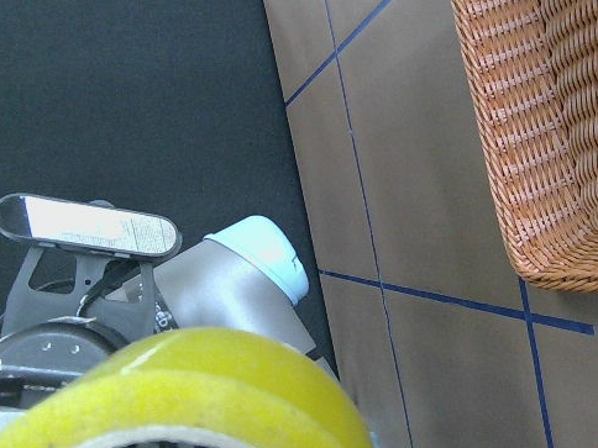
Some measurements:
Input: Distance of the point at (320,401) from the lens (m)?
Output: 0.122
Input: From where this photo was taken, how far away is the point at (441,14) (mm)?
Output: 626
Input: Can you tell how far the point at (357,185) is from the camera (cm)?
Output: 99.0
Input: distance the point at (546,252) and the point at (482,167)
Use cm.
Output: 17.0
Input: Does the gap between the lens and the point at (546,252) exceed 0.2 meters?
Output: Yes.
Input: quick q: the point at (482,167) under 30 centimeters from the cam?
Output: No.
